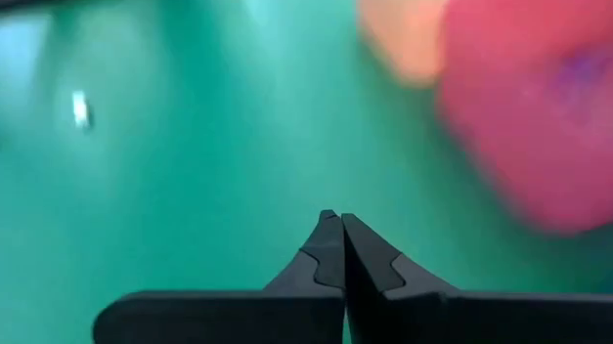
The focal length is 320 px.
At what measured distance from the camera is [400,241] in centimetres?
17.0

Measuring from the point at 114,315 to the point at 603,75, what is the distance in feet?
0.860

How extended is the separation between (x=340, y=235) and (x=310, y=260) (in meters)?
0.018

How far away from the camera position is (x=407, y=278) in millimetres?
62

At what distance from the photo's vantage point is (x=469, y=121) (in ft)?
0.600

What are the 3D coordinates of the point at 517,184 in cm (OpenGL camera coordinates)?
(10.9, -0.6, -16.1)

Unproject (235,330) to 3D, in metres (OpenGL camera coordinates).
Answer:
(-0.008, -0.017, -0.035)

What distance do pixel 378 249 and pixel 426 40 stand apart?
16.6 centimetres

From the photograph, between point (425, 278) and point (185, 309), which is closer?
point (185, 309)

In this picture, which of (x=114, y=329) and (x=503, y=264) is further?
(x=503, y=264)

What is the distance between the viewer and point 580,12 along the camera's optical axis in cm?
18.7

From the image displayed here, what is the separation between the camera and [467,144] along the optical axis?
19.2 cm

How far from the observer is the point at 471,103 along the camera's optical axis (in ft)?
0.578

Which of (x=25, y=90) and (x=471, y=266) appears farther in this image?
(x=25, y=90)

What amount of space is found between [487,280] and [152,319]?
16.3cm

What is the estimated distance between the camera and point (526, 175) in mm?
153

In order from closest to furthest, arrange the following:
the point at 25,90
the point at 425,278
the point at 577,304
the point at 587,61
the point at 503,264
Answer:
the point at 577,304
the point at 425,278
the point at 503,264
the point at 587,61
the point at 25,90

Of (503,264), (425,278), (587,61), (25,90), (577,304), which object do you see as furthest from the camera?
(25,90)

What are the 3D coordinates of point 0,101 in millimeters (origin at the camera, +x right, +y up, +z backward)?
(-258, 60, -269)

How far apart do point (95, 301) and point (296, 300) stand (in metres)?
0.182

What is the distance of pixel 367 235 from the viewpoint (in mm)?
85

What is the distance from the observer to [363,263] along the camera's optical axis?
71 millimetres

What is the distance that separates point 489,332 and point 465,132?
6.96 inches
